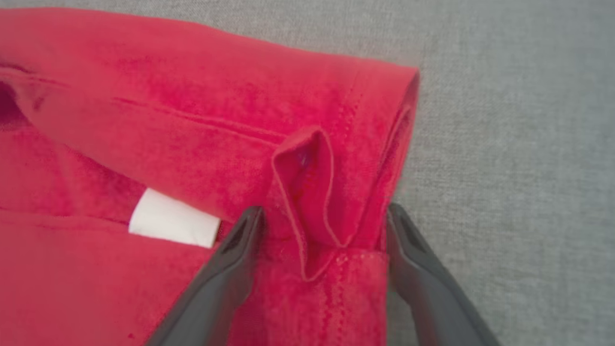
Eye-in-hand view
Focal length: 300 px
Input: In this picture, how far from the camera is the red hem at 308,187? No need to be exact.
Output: About 92 millimeters
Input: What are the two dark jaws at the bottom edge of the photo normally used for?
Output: gripping objects
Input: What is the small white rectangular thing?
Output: a label
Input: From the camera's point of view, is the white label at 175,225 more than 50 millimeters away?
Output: Yes
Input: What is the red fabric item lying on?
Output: a grey surface
